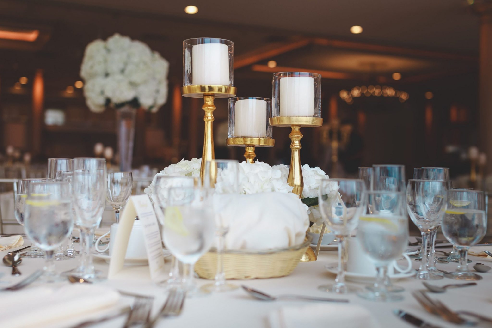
**Question:** Which of the tall white flower arrangement or the silver spoon near <272, 297> is the shorter distance from the camera?
**Answer:** The silver spoon.

**Question:** Is pixel <98, 76> in front of the stemmed glass near <220, 185>, as seen from the camera?
**Answer:** No.

**Question:** how far away is pixel <250, 232> from the camera in this shot
**Answer:** Approx. 115.0 centimetres.

